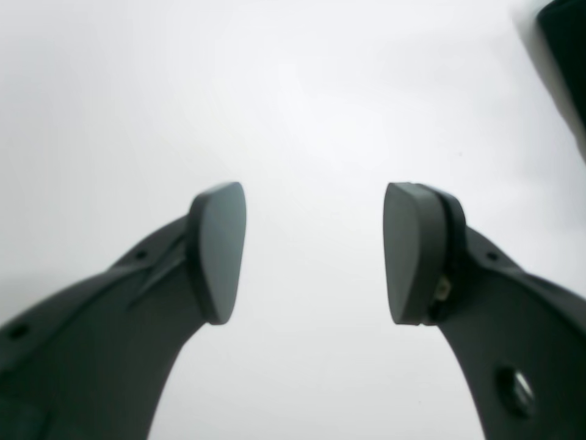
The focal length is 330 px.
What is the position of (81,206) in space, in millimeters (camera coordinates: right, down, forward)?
(-130, -8, 218)

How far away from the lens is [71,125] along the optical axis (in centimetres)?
22.4

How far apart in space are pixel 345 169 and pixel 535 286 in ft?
0.530

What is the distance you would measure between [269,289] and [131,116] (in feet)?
0.467

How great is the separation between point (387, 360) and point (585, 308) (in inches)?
6.41

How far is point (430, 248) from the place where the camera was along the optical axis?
0.079 m

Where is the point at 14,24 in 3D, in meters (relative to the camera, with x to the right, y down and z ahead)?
(-0.182, -0.128, 0.233)

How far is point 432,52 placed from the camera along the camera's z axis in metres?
0.222

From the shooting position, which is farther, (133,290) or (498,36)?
(498,36)

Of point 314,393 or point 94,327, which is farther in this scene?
point 314,393

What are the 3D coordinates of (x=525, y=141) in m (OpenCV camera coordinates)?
(0.160, -0.054, 0.214)

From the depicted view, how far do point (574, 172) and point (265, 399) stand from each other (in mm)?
254

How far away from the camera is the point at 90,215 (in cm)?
21.8

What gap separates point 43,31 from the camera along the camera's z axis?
0.232 m

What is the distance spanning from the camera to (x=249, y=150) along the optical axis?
0.219 metres

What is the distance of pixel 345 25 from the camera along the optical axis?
0.741 ft

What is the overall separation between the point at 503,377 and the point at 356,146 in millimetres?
171

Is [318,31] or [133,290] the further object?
[318,31]

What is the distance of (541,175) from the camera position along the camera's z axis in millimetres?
211

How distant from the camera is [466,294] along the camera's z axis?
7.8cm

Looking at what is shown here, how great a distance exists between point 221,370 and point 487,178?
0.692ft
